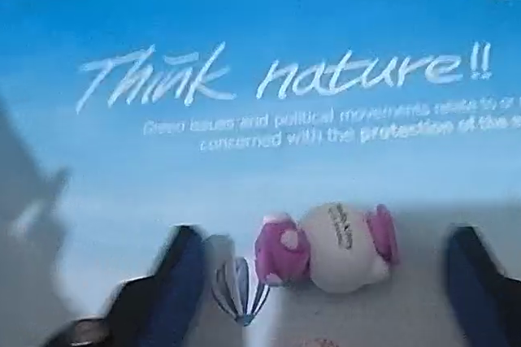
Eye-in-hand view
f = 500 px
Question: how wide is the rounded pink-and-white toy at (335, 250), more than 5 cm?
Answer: no

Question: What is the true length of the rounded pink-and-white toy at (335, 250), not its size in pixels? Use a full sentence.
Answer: The object referred to as the rounded pink-and-white toy at (335, 250) is roughly 3.4 cm long.

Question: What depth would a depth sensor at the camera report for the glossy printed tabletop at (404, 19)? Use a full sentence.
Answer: Relative to the camera, the glossy printed tabletop at (404, 19) sits at a depth of 18.9 cm.

